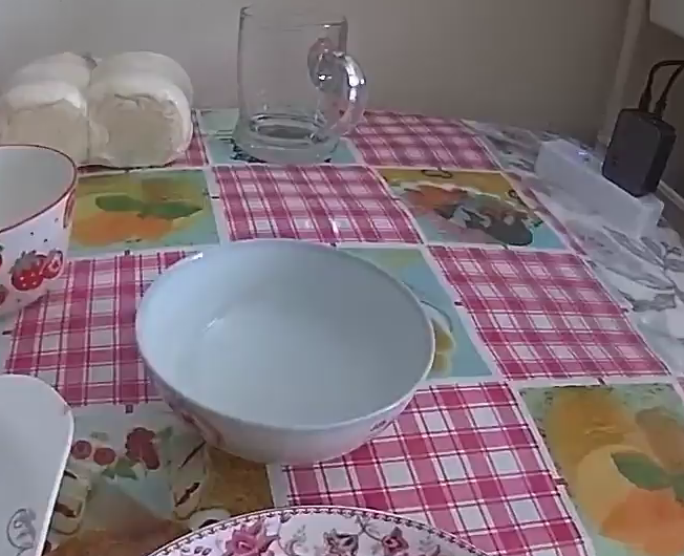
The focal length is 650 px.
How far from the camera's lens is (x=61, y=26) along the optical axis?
53.5 cm

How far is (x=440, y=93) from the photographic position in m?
0.671

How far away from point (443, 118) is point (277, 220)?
28.9 cm

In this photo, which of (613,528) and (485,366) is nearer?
(613,528)

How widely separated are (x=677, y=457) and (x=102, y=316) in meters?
0.309

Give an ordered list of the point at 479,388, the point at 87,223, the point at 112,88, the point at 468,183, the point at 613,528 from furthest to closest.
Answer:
the point at 468,183 → the point at 112,88 → the point at 87,223 → the point at 479,388 → the point at 613,528

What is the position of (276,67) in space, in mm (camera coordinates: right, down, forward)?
(-41, -160, 467)

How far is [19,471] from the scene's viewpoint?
0.674ft

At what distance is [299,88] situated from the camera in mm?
474

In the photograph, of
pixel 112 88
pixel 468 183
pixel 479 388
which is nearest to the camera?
pixel 479 388

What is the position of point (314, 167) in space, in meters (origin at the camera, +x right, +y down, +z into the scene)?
(-0.019, -0.087, 0.500)

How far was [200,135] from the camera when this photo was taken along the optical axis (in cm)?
52.7

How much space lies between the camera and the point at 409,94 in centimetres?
66.6

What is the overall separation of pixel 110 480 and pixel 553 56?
647mm

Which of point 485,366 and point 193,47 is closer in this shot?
point 485,366

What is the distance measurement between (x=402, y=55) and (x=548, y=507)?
1.647ft

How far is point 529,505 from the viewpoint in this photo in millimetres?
256

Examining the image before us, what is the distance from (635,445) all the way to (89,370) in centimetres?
27.3

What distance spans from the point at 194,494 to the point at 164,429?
0.119 feet

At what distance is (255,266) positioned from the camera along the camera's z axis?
28.6 centimetres

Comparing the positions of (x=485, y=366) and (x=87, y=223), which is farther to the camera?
(x=87, y=223)

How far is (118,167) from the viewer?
0.454m

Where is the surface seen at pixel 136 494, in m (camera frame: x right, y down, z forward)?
(-0.079, 0.083, 0.230)
